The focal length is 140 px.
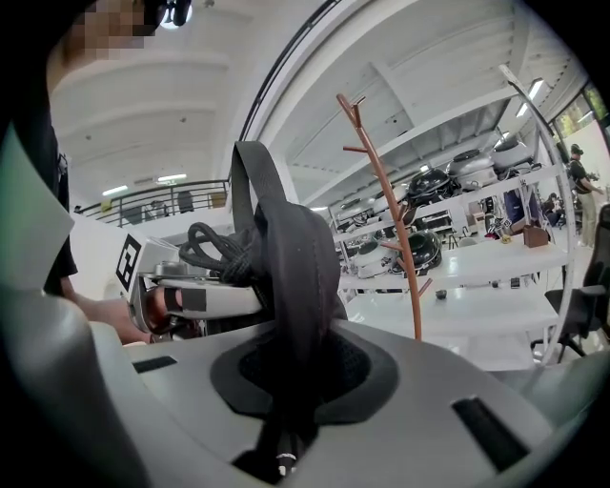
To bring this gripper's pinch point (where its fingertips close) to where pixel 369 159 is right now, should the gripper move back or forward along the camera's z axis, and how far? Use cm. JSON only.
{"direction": "forward", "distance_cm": 74.1}

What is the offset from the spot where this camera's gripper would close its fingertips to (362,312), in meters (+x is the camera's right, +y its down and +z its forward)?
(0.687, 0.762, 1.520)

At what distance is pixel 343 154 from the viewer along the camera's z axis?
8.454ft

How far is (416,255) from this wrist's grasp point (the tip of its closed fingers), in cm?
109.9

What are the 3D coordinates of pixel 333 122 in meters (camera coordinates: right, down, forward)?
(0.359, -1.725, 1.641)

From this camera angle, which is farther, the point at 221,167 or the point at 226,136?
the point at 221,167

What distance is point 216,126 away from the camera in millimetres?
2294

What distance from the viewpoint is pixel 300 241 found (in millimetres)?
85

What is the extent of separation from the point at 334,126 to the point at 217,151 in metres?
2.98

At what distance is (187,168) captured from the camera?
3.13 meters

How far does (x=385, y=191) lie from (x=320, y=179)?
297.7 cm

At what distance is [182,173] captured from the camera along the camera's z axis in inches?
127.83

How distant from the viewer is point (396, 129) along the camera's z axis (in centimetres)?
190.0

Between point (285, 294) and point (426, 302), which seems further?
point (426, 302)

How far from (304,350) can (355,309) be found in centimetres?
198.1

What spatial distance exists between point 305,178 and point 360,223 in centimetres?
229.7

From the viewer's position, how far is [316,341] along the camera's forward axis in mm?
82

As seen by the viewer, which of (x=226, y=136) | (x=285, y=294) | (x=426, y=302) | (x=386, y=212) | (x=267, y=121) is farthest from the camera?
(x=226, y=136)

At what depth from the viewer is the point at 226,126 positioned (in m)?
2.35

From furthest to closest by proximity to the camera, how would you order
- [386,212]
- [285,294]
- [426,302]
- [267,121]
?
[267,121], [426,302], [386,212], [285,294]

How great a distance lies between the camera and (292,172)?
8.563ft

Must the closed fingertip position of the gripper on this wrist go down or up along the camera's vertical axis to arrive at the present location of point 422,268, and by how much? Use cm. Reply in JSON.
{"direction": "down", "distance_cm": 10.0}

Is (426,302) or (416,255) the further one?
(426,302)

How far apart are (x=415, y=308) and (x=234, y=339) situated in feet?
2.31

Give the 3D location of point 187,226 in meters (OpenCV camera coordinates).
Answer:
(-3.251, -0.532, 3.242)

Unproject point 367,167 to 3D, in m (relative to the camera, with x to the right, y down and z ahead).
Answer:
(0.437, -0.574, 0.933)

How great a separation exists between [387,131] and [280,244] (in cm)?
315.3
